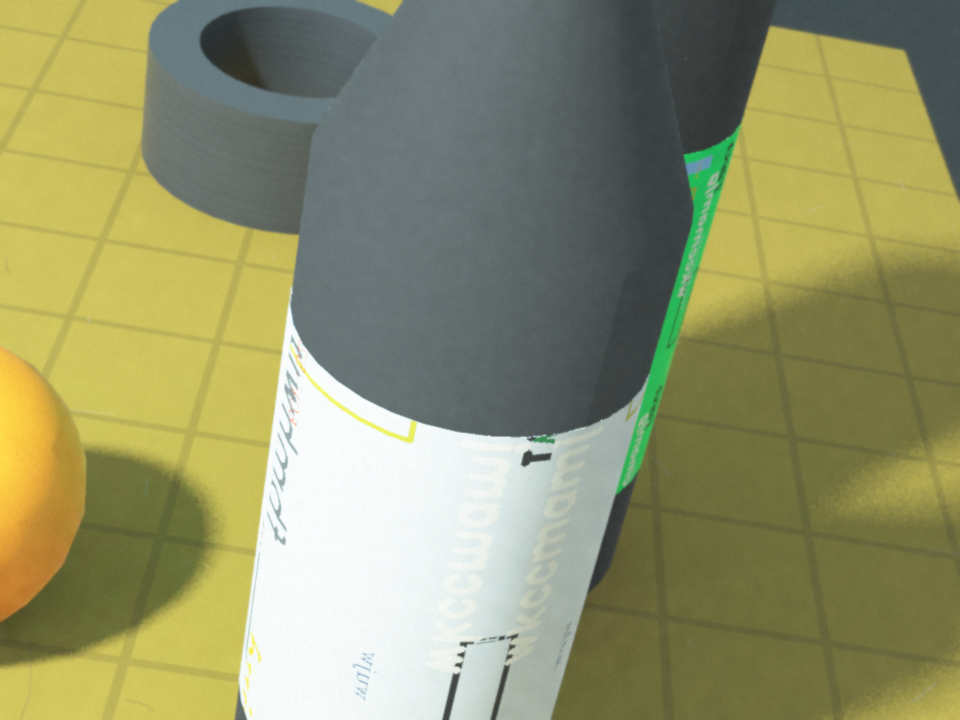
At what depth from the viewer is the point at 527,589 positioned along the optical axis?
36.0 centimetres

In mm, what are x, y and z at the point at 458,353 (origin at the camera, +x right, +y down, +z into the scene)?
(-4, -1, 319)

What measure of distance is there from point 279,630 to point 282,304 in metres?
0.250

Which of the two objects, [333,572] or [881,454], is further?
[881,454]

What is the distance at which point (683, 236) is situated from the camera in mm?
330

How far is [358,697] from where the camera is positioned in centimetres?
37.4

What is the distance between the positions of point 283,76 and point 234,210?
94 millimetres

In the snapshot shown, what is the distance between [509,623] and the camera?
364mm

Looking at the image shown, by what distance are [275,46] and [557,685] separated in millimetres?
383

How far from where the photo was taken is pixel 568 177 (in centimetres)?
30.7

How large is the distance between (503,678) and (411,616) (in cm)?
3.0

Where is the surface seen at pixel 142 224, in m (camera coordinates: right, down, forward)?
(-0.125, -0.050, 0.642)

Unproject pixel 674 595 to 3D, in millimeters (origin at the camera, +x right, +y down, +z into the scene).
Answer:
(59, 72, 528)

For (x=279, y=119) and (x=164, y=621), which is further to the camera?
(x=279, y=119)

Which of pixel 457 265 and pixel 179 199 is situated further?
pixel 179 199

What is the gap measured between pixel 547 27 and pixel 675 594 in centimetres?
26.7

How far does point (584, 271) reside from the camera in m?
0.312

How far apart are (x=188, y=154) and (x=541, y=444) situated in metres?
0.347

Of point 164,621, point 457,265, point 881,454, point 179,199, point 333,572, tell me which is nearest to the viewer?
point 457,265

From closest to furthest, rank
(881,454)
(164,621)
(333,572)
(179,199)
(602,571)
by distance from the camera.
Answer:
(333,572), (164,621), (602,571), (881,454), (179,199)

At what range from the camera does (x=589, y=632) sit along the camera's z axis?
20.03 inches

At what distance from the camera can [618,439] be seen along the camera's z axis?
0.351 meters

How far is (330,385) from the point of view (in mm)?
338
